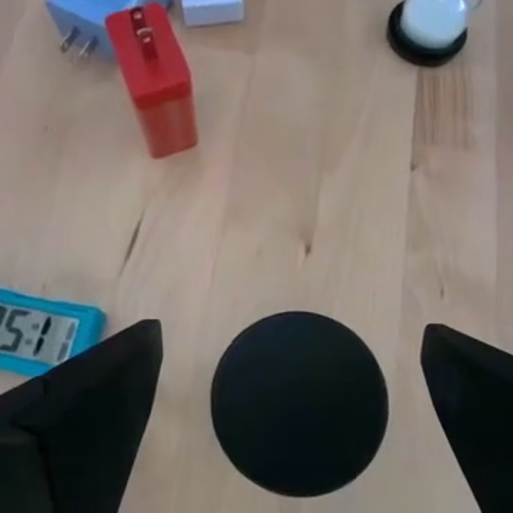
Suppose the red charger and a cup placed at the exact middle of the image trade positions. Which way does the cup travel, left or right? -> left
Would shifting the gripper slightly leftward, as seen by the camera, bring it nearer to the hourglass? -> no
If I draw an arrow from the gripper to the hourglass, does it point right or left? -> right
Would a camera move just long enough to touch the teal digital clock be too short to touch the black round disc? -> no
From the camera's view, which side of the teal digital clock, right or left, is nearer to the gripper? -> right
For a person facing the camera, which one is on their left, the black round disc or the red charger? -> the black round disc
